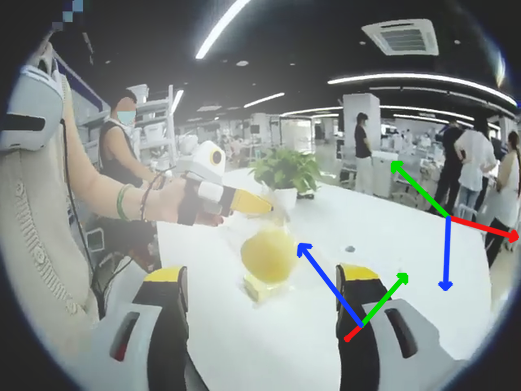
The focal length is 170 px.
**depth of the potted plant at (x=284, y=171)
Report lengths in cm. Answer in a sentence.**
The depth at the potted plant at (x=284, y=171) is 81.9 centimeters.

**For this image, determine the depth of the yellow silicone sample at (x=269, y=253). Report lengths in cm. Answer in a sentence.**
The yellow silicone sample at (x=269, y=253) sits 20.1 centimeters from the camera.

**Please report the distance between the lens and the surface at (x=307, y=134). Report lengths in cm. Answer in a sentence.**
Along the camera's viewing axis, the surface at (x=307, y=134) is 569.1 centimeters out.

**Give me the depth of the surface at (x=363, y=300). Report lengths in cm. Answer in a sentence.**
Relative to the camera, the surface at (x=363, y=300) sits at a depth of 6.0 centimeters.

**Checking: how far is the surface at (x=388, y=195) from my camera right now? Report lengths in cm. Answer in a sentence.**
The z-distance from the camera to the surface at (x=388, y=195) is 258.6 centimeters.

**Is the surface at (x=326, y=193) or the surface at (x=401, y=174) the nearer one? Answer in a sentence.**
Checking the surface at (x=326, y=193) against the surface at (x=401, y=174), the one with less depth is the surface at (x=326, y=193).

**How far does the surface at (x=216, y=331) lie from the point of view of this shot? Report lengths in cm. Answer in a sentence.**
The surface at (x=216, y=331) has a depth from the camera of 30.2 centimeters.

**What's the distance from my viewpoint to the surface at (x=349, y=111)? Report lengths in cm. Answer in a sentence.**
The photo places the surface at (x=349, y=111) at a depth of 459.2 centimeters.

